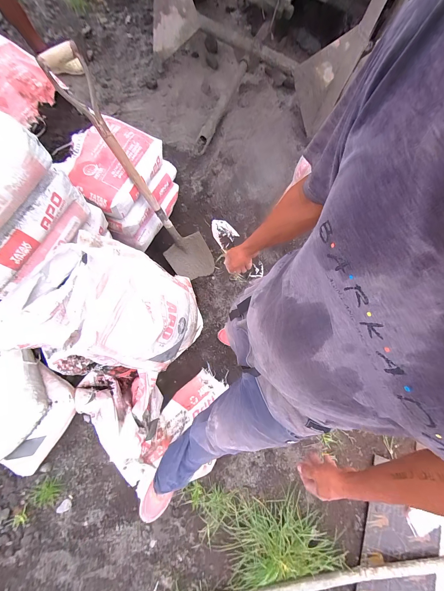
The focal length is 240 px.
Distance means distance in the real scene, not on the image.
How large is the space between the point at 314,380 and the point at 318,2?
212.7 centimetres

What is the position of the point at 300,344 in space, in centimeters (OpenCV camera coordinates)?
(9.8, 6.2, 29.1)

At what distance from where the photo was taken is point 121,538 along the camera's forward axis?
100.6 cm

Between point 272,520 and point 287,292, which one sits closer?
point 287,292

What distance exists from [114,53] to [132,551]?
98.19 inches

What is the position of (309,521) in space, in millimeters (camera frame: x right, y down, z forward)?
(403, 1037, 1034)

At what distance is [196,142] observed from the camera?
4.257 feet

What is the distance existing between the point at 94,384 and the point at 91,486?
438 millimetres

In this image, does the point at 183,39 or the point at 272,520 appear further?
the point at 183,39

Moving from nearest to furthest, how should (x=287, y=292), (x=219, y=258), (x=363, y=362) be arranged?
1. (x=363, y=362)
2. (x=287, y=292)
3. (x=219, y=258)

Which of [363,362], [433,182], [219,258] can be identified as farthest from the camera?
[219,258]

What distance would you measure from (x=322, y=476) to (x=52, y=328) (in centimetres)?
76.9

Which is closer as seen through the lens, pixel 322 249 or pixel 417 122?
pixel 417 122

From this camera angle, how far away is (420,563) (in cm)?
95.4

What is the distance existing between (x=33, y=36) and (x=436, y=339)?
2257 millimetres

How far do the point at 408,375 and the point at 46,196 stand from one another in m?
0.80

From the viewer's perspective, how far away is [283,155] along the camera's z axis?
4.454ft

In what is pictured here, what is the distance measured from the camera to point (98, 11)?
4.584ft

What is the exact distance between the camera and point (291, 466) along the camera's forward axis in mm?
1110

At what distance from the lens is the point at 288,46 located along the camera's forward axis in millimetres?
1431

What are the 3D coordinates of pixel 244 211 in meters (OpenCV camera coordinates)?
(0.129, -0.457, 1.322)

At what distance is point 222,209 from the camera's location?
4.308ft

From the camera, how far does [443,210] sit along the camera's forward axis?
0.15 meters
